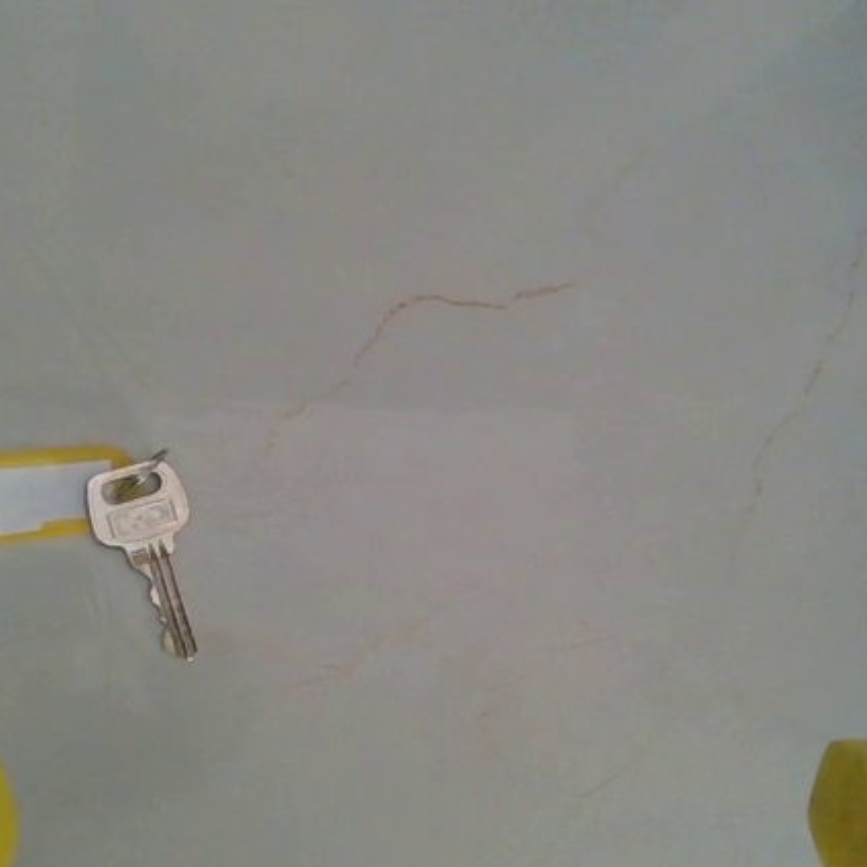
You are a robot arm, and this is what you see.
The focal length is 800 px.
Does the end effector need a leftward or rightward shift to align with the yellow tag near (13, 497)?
left

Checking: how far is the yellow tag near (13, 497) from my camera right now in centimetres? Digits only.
19.6

